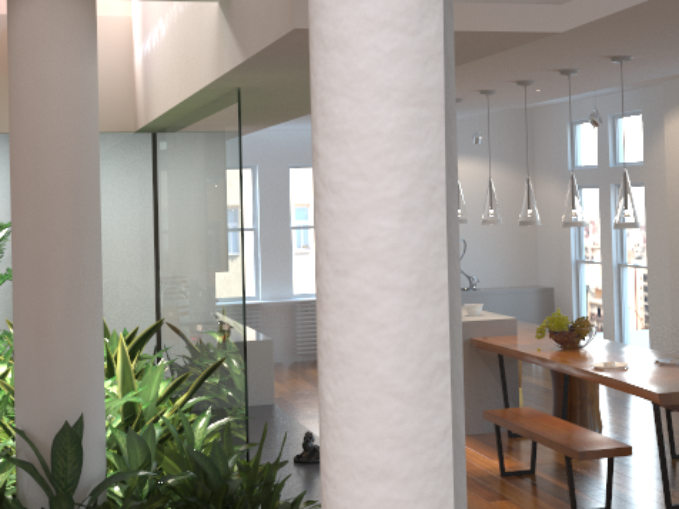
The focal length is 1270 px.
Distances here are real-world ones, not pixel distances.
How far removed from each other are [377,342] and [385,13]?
8.9 inches

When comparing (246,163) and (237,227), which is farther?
(246,163)

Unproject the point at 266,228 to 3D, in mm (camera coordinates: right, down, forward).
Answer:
(-794, -285, 13880)

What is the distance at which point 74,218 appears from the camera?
15.7 feet

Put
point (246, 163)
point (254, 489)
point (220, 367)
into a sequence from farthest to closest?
point (246, 163)
point (220, 367)
point (254, 489)

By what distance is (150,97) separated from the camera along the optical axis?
7.89 m

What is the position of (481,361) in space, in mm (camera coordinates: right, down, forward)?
(1049, 786, 9354)

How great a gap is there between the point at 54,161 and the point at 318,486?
2.27 metres

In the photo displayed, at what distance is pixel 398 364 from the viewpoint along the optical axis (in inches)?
34.3

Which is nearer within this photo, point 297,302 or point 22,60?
point 22,60

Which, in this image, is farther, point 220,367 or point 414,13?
point 220,367

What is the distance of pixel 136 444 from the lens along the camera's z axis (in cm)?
500

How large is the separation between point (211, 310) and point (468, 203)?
7560 millimetres

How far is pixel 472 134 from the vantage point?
13078 millimetres

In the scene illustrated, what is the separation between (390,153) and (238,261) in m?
4.95

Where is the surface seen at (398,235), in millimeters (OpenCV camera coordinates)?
(41, -13, 867)

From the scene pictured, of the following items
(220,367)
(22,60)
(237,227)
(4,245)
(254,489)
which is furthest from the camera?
(4,245)

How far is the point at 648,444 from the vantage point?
344 inches

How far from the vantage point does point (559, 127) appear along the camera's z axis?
525 inches

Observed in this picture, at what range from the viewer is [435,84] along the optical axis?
34.4 inches

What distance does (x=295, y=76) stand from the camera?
17.2 ft

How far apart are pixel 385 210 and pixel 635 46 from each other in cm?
605

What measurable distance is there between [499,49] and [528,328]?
18.5 ft
